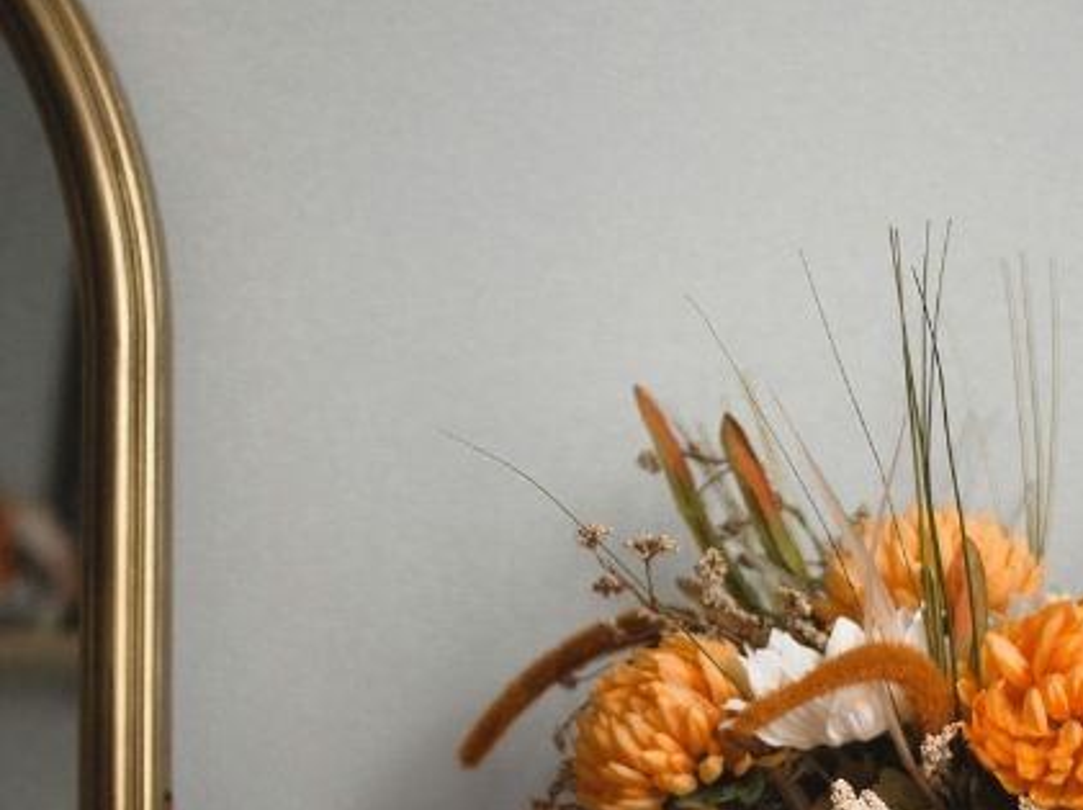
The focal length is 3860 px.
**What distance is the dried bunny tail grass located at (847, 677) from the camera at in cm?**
Depth: 115.5cm.

